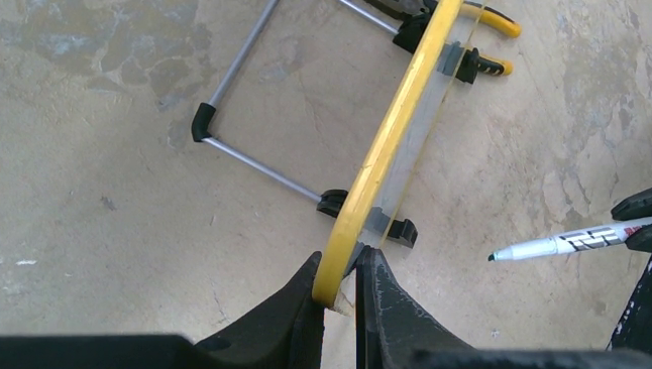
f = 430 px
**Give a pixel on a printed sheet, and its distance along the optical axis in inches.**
I don't see a printed sheet.

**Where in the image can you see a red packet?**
The camera can't see the red packet from here.

